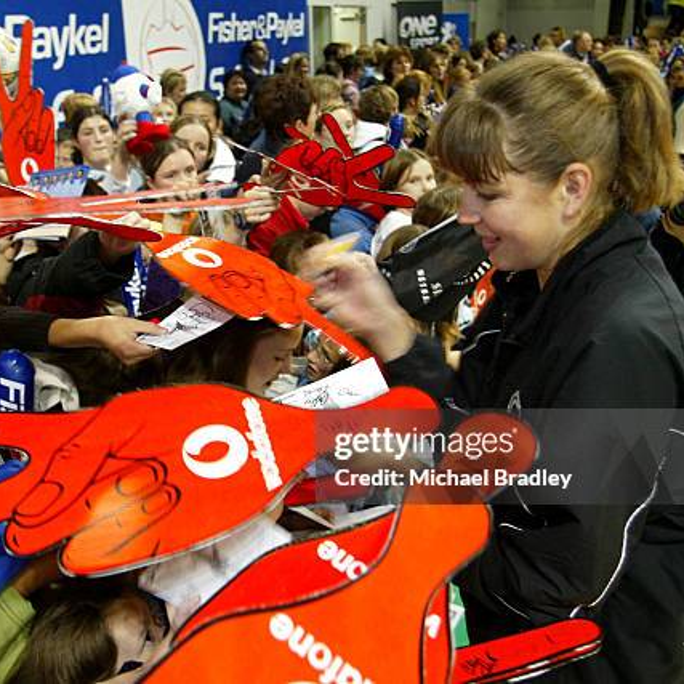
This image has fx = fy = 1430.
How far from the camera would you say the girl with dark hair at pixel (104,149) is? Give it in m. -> ~4.994 metres.
